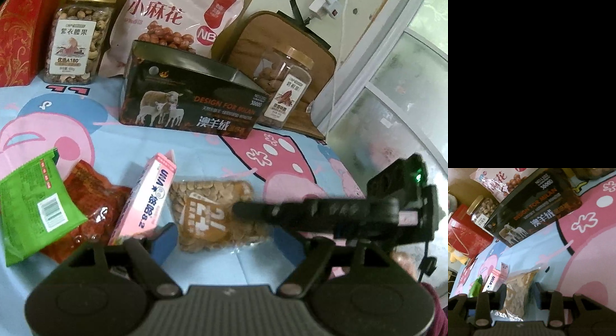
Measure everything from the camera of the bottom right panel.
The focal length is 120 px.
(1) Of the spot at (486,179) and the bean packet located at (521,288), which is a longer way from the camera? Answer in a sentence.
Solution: From the camera's viewpoint, the farther of the spot at (486,179) and the bean packet located at (521,288) is the spot at (486,179).
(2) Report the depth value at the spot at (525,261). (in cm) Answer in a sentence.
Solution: The camera sees the spot at (525,261) at a depth of 21.5 cm.
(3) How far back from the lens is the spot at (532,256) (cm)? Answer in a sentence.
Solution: Measured from the camera, the spot at (532,256) is 20.9 cm away.
